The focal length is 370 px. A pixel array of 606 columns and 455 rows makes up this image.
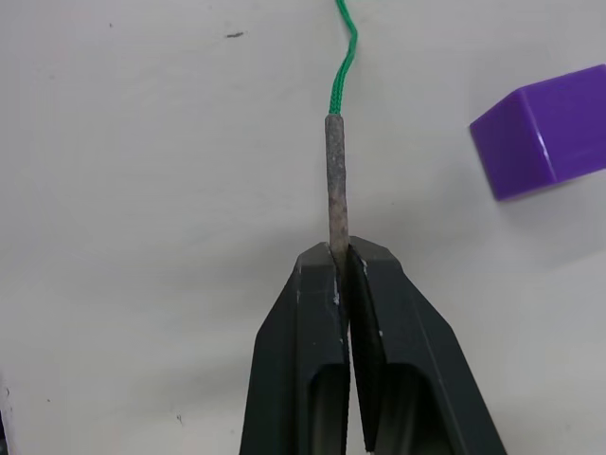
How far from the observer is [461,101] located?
0.13m

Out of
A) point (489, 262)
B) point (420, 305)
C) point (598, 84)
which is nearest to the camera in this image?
point (420, 305)

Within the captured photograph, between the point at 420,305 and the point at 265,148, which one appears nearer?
the point at 420,305

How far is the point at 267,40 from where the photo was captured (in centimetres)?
13.1

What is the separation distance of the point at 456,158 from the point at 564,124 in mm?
33

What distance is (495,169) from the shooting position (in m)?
0.12

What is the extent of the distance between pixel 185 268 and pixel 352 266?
0.200 feet

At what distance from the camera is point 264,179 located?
0.409ft

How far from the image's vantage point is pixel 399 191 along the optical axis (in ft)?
0.41

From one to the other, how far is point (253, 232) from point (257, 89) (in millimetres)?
50

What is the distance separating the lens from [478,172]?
0.420 feet

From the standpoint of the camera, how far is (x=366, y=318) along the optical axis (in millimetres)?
69

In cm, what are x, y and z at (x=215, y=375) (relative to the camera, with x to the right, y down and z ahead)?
(-2.7, 4.7, 11.5)

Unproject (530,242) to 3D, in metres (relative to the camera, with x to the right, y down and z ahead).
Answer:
(0.078, 0.006, 0.125)

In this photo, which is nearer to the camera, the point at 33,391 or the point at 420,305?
the point at 420,305

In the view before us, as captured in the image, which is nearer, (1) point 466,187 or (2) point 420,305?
(2) point 420,305

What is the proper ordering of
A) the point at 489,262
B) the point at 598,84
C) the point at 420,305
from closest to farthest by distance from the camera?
the point at 420,305, the point at 598,84, the point at 489,262

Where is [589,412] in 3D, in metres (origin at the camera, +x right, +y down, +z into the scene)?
(0.092, 0.061, 0.118)

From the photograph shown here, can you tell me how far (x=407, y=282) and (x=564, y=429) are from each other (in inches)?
3.68

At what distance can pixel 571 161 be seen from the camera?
0.330ft

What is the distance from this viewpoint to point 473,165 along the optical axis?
128 millimetres

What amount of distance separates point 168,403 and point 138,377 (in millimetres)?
12

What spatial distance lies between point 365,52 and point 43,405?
157mm
